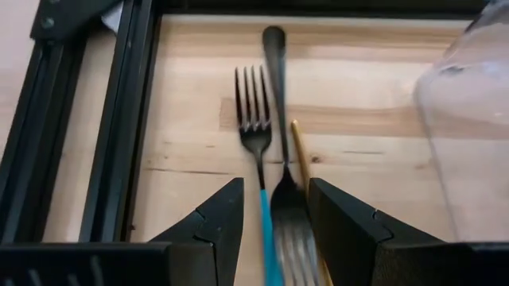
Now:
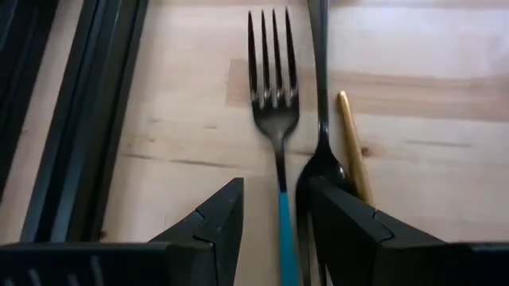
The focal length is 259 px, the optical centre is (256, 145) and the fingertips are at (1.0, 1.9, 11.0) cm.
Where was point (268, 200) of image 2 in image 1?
[252, 203]
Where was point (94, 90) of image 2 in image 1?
[125, 123]
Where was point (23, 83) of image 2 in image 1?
[64, 116]
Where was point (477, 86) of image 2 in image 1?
[386, 113]
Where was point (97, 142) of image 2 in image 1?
[128, 161]
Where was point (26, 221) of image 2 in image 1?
[82, 225]
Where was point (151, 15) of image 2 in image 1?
[159, 64]
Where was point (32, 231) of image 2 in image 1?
[87, 232]
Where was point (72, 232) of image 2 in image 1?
[116, 230]
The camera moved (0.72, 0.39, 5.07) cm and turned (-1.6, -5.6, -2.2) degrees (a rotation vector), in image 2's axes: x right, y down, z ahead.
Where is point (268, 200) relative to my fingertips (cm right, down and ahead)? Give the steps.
In image 1: (252, 203)
Lens distortion: small
Without the rotation = (252, 203) rotated by (1.6, 5.6, 2.2) degrees = (275, 196)
Parallax in x = 275 - 268 = 7 px, too small to triangulate
Depth ~ 11.1 cm
Right of the camera = (x - centre x) * depth / focal length = (268 - 256) * 11.1 / 259 = 0.5 cm
Down from the camera = (y - centre y) * depth / focal length = (200 - 145) * 11.1 / 259 = 2.4 cm
Offset = (right, down, depth) - fingertips = (0.5, 2.4, 11.1) - (1.0, 1.9, 11.0) = (-0.5, 0.5, 0.1) cm
Between the fingers? yes
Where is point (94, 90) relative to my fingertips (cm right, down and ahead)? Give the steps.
In image 1: (125, 123)
Lens distortion: small
Without the rotation = (125, 123) rotated by (1.6, 5.6, 2.2) degrees = (156, 112)
Parallax in x = 156 - 94 = 62 px
Pixels from centre = 156 - 256 = -100 px
Depth = (focal length * move right - pixels from centre * move ahead) / parallax = (259 * 0.72 - (-100) * 5.07) / 62 = (186.48 - (-507)) / 62 = 693.48 / 62 = 11.2 cm
Right of the camera = (x - centre x) * depth / focal length = (94 - 256) * 11.2 / 259 = -7.0 cm
Down from the camera = (y - centre y) * depth / focal length = (90 - 145) * 11.2 / 259 = -2.4 cm
Offset = (right, down, depth) - fingertips = (-7.0, -2.4, 11.2) - (1.0, 1.9, 11.0) = (-8.0, -4.3, 0.2) cm
Between the fingers? no
